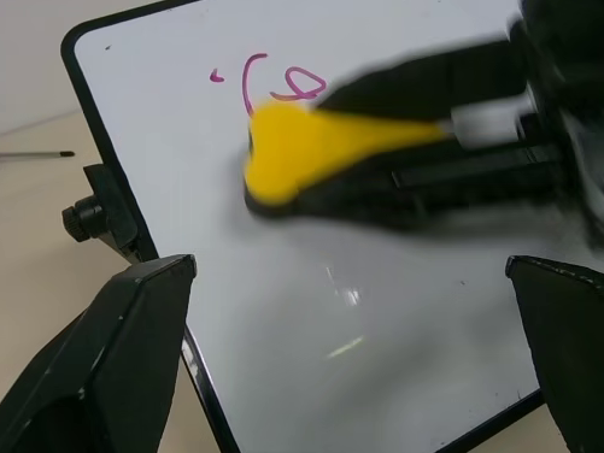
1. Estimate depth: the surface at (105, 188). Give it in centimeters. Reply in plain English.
The distance from the camera to the surface at (105, 188) is 15.2 cm.
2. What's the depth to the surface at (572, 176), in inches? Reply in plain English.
The depth of the surface at (572, 176) is 5.1 in.
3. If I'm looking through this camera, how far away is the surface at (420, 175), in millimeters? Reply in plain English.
The surface at (420, 175) sits 133 mm from the camera.
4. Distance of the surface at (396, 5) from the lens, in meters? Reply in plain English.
The camera sees the surface at (396, 5) at a depth of 0.214 m.
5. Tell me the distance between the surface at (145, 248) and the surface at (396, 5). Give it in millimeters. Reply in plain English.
The segment joining the surface at (145, 248) and the surface at (396, 5) has a length of 153 mm.
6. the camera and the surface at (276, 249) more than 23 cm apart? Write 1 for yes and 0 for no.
0
